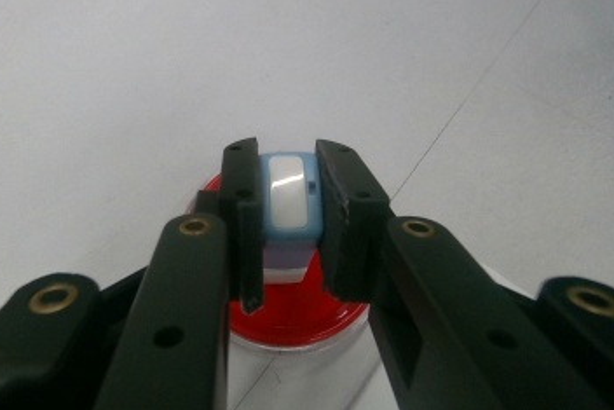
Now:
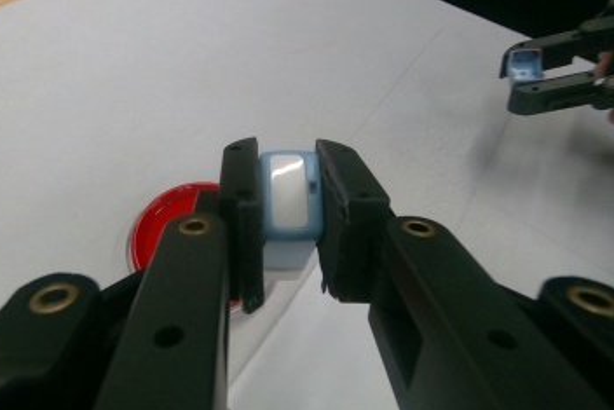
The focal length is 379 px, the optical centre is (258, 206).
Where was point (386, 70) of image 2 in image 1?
out of view
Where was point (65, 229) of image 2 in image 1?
[96, 216]
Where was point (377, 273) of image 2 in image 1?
on the gripper
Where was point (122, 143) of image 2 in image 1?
[166, 96]
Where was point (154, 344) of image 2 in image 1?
on the gripper
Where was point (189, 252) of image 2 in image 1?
on the gripper
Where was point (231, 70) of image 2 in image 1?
out of view
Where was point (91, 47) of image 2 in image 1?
out of view
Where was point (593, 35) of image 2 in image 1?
out of view
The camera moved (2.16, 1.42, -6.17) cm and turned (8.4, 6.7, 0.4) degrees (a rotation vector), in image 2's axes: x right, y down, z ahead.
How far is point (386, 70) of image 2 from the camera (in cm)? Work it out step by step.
Match in image 1: out of view, so can't triangulate
Estimated depth ≈ 33.0 cm
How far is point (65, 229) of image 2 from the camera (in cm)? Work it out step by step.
Match in image 1: (96, 216)
Lens distortion: small
With the camera's turn undone = (96, 216) rotated by (-8.4, -6.7, -0.4) degrees = (38, 276)
Parallax in y = 276 - 229 = 47 px
Pixels from centre = 276 - 206 = 70 px
Depth = (focal length * move down - pixels from centre * move ahead) / parallax = (379 * 1.42 - 70 * (-6.17)) / 47 = (538.18 - (-431.9)) / 47 = 970.08 / 47 = 20.6 cm
